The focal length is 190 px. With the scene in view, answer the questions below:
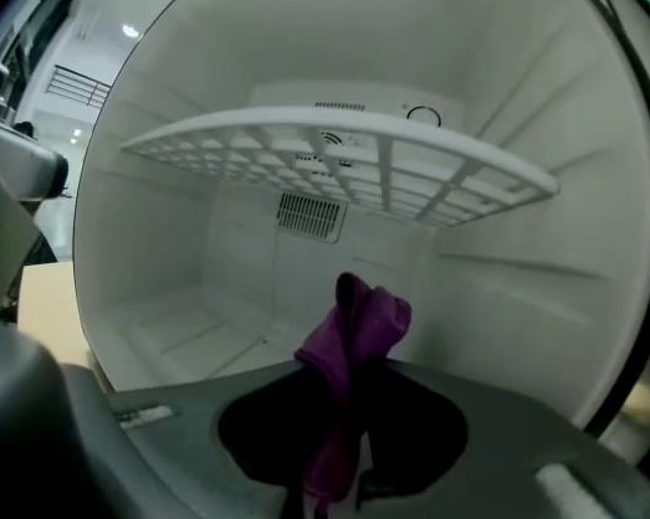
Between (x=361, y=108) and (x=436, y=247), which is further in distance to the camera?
(x=361, y=108)

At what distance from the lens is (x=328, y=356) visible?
85 millimetres

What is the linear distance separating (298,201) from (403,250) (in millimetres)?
146

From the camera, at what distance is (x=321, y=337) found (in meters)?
0.095

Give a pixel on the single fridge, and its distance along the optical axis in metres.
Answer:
(196,267), 0.293 metres

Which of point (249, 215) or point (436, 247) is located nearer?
point (436, 247)

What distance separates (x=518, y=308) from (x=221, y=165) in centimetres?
25.9

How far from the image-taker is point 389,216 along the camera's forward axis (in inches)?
8.17

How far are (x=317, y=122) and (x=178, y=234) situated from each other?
0.927ft

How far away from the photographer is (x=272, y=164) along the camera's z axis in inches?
5.40

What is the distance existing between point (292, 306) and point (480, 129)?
0.295 metres

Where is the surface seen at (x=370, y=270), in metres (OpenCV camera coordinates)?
(0.054, 0.012, 0.216)

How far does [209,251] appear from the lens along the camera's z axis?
298 mm

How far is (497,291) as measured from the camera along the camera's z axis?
0.070 m

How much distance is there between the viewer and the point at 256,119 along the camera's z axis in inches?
3.03

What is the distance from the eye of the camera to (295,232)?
0.248 metres

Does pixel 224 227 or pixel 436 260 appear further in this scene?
pixel 224 227

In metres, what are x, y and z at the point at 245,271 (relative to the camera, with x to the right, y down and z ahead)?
(-0.120, 0.017, 0.277)
